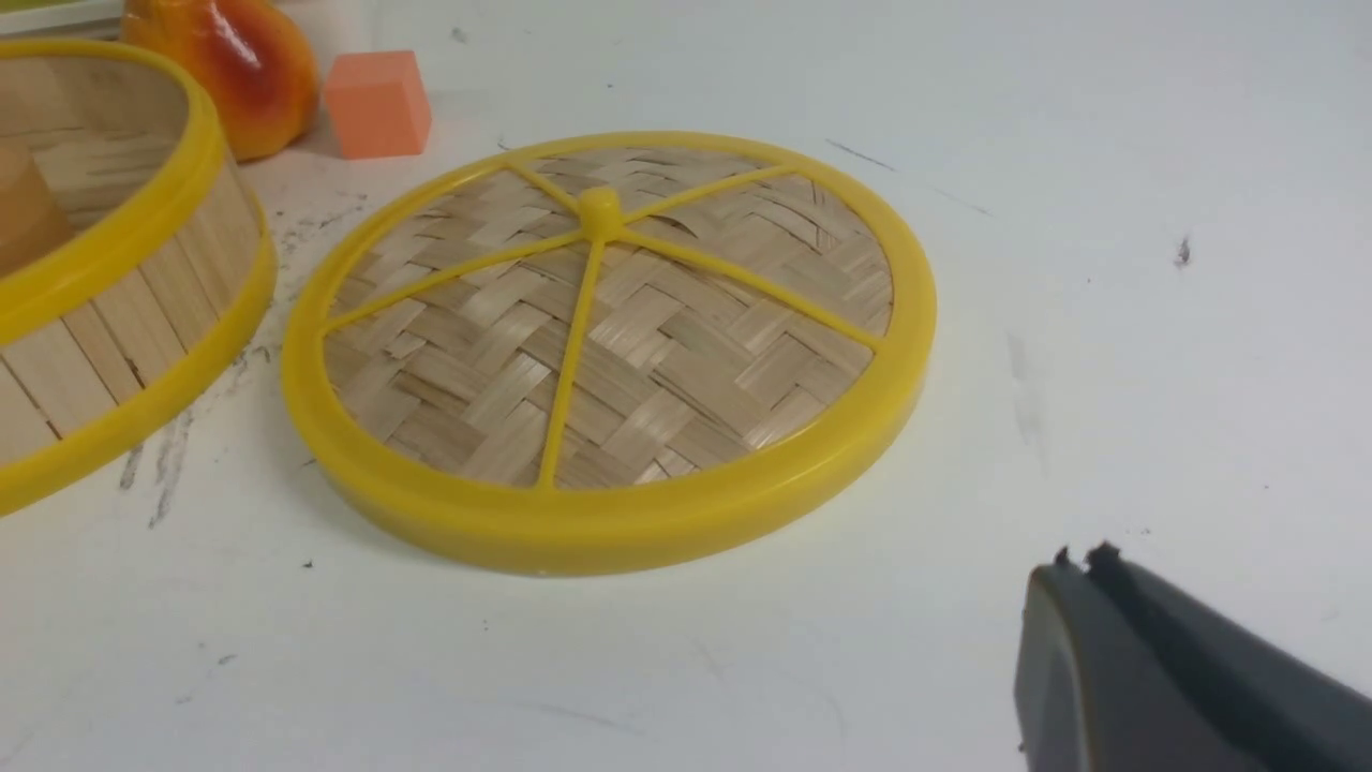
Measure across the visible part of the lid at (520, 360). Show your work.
Real size ~ 20.8 cm
Endpoints: (287, 382), (932, 323)
Apparent size = sqrt((932 - 287)**2 + (382 - 323)**2) = 648 px
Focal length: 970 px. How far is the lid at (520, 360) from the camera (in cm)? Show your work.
Depth = focal length * real size / apparent size = 970 * 20.8 / 648 = 31.1 cm
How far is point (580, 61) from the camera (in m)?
0.517
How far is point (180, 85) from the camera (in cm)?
37.8
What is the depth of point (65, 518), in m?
0.305
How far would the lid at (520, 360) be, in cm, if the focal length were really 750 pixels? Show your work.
Depth = focal length * real size / apparent size = 750 * 20.8 / 648 = 24.1 cm
